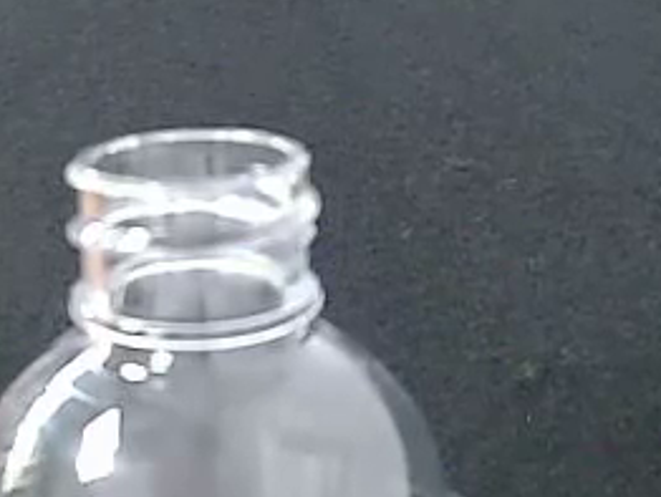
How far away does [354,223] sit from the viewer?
266 millimetres

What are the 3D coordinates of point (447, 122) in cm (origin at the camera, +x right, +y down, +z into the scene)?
(2.8, -3.0, 28.2)

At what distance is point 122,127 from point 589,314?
0.126 metres

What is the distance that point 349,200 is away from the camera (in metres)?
0.271

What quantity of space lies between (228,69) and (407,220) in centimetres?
7.1

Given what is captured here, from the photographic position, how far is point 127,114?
297 millimetres

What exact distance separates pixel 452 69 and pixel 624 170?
2.03 inches

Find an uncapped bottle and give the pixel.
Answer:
(198, 462)

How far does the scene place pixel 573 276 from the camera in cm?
25.1

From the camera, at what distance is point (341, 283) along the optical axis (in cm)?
25.6

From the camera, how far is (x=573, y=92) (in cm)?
28.3

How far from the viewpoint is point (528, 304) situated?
0.248m

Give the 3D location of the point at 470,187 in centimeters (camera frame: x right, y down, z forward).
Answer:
(3.2, -1.4, 26.8)

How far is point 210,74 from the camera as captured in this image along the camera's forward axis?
0.991 ft
